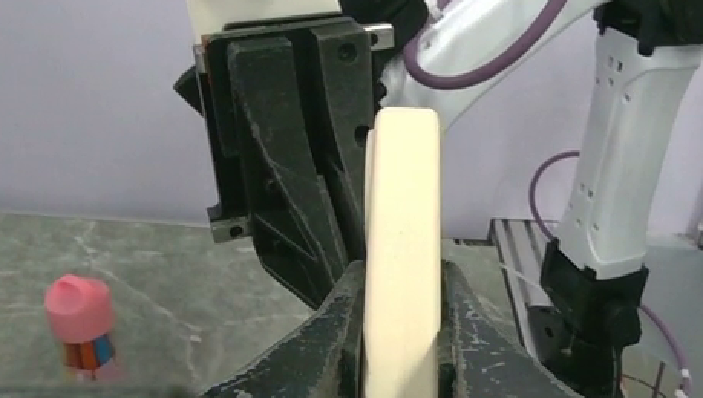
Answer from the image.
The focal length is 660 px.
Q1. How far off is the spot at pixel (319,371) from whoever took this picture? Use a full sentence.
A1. Relative to the camera, the spot at pixel (319,371) sits at a depth of 8.5 centimeters.

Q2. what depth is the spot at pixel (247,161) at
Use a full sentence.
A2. From the viewpoint of this photo, the spot at pixel (247,161) is 27.5 centimeters away.

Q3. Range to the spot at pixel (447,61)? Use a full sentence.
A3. From the lens, the spot at pixel (447,61) is about 37.7 centimeters away.

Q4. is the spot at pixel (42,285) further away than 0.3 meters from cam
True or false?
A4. true

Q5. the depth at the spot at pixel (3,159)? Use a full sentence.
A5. The range from the camera to the spot at pixel (3,159) is 86.2 centimeters.

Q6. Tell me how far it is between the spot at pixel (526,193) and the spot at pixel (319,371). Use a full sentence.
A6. The direct distance between the spot at pixel (526,193) and the spot at pixel (319,371) works out to 80.0 centimeters.

